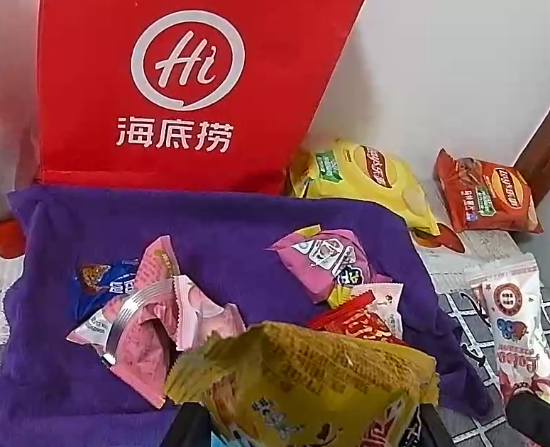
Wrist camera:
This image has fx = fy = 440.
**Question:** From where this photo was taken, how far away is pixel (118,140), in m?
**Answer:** 0.341 metres, roughly.

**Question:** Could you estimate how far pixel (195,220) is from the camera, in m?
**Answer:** Estimated at 0.392 metres.

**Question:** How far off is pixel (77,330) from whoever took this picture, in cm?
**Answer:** Pixel (77,330) sits about 27.1 centimetres away.

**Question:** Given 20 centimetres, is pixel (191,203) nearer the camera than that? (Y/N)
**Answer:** N

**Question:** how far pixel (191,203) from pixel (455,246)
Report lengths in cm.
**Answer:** Close to 33.2 centimetres.

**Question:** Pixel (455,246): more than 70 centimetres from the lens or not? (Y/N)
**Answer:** N

